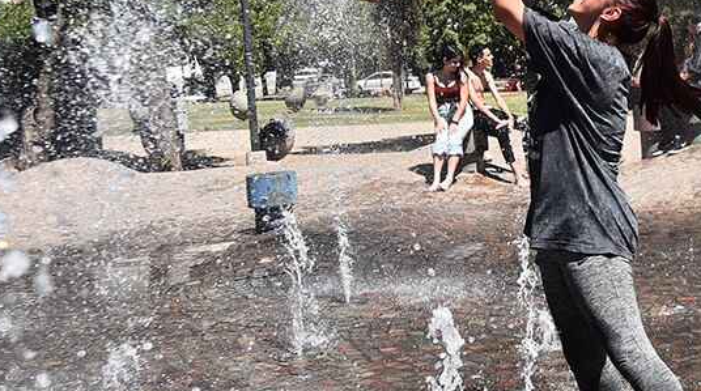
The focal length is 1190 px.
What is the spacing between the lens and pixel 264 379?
6310 millimetres

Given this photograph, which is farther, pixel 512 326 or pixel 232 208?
pixel 232 208

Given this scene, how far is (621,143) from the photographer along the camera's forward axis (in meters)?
4.00

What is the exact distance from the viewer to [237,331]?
7659 mm

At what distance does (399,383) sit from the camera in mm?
6014

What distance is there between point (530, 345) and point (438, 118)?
26.8 feet

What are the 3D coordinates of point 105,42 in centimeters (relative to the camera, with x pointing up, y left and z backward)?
(357, 570, -2789)

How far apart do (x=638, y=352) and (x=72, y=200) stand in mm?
15152

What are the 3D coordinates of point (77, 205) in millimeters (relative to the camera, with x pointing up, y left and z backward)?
(-146, 3928, -17380)

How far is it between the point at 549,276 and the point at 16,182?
17.9m

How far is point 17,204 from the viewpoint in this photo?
17.8m

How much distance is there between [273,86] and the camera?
2747 inches

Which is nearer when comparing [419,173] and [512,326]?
[512,326]

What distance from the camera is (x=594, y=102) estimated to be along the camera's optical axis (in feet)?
12.7

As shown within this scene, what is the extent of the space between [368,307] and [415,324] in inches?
29.7

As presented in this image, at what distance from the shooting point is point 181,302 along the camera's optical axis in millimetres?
8911

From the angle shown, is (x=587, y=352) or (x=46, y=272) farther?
(x=46, y=272)

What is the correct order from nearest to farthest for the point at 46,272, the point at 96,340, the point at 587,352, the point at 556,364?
1. the point at 587,352
2. the point at 556,364
3. the point at 96,340
4. the point at 46,272

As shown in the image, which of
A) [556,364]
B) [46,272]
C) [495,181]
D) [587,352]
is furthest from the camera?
[495,181]

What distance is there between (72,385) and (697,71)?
26.8 feet

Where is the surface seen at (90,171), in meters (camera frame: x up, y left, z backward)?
(0.41, 4.40, -20.41)

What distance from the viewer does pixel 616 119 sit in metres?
3.94

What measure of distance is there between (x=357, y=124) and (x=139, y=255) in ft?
73.9
